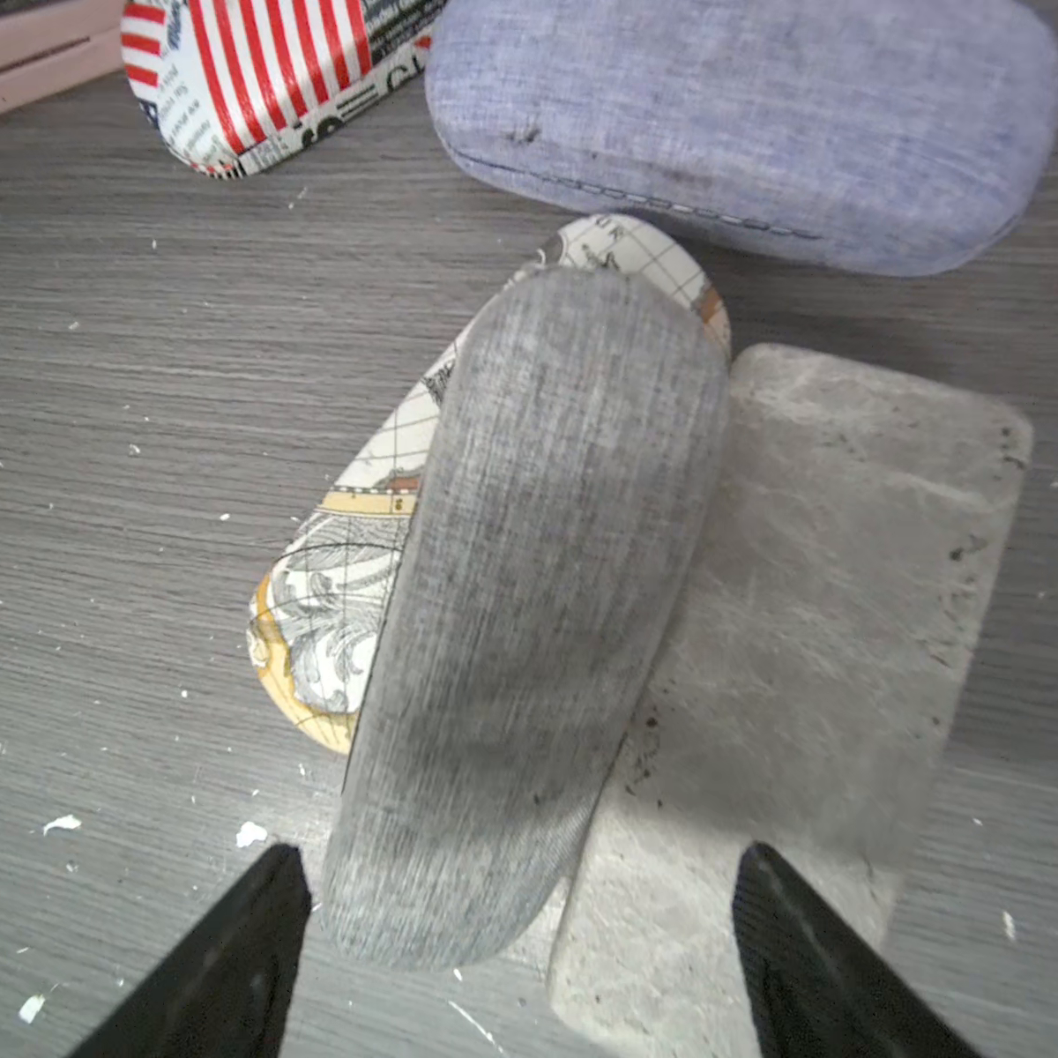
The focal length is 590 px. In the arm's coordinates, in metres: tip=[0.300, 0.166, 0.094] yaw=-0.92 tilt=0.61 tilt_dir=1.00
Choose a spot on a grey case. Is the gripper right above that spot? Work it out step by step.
Grey case: pixel (518, 596)
Spot straight below the gripper: (562, 814)
Gap right in the picture ~ -0.006 m
Gap up in the picture ~ 0.041 m
Picture right, in the arm's axes = (cos(yaw), sin(yaw)) = (cos(-0.92), sin(-0.92)) = (0.606, -0.796)
Picture up, in the arm's axes = (-sin(yaw), cos(yaw)) = (0.796, 0.606)
Move = gap right * picture right + gap up * picture up = -0.006 * (0.606, -0.796) + 0.041 * (0.796, 0.606) = (0.029, 0.030) m
Goal = tip + move = (0.300, 0.166) + (0.029, 0.030) = (0.329, 0.196) m
Distance to move = sqrt(0.029**2 + 0.030**2) = 0.042 m
Lined up (within 0.02 m)? 0.042 >= 0.02, so no
